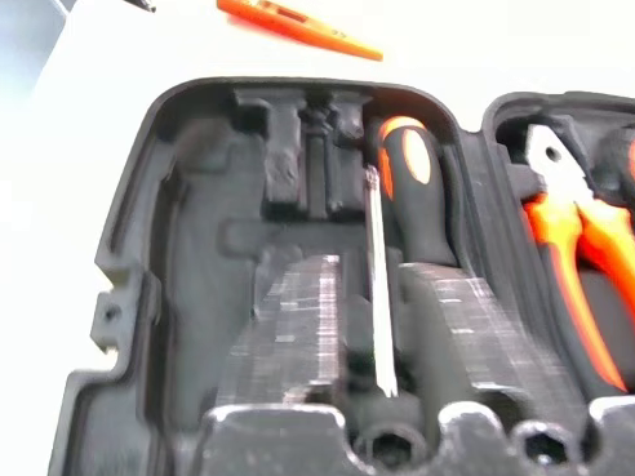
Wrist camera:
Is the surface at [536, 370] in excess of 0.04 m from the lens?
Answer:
yes
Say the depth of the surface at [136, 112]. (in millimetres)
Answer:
254 mm
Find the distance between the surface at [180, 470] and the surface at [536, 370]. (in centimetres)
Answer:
11.6 cm
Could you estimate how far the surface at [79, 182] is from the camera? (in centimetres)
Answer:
22.7 cm
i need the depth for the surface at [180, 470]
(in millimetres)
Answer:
147 mm
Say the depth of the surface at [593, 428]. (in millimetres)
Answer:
59 mm
